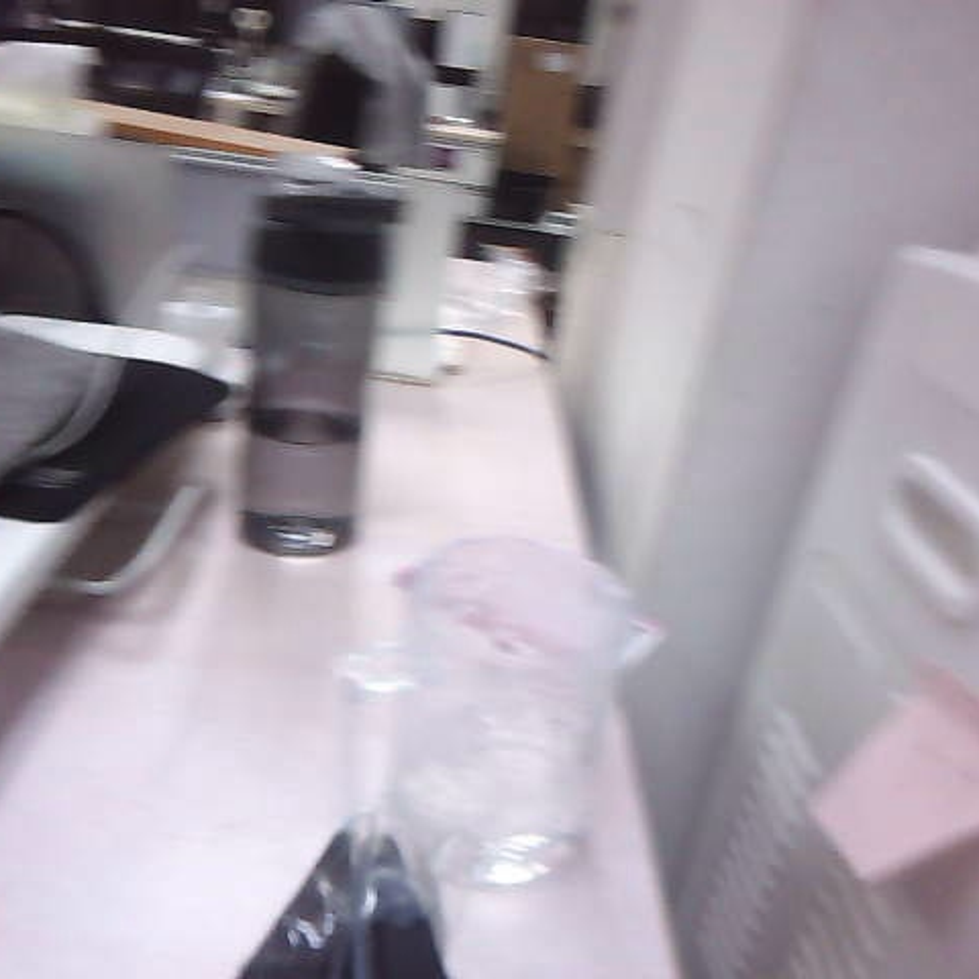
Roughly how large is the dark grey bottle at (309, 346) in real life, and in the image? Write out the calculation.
True span ≈ 20.3 cm
Edges: (281, 554), (334, 166)
Apparent span = √((334 − 281)² + (554 − 166)²) = 392 px
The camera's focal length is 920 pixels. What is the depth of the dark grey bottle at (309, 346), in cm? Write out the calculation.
Depth = focal length × true span ÷ apparent span = 920 × 20.3 ÷ 392 = 47.6 cm
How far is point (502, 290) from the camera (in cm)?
110.3
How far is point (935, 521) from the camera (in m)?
0.36
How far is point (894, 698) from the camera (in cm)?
37.4
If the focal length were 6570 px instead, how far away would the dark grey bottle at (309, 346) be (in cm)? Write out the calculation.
Depth = focal length × true span ÷ apparent span = 6570 × 20.3 ÷ 392 = 340.2 cm
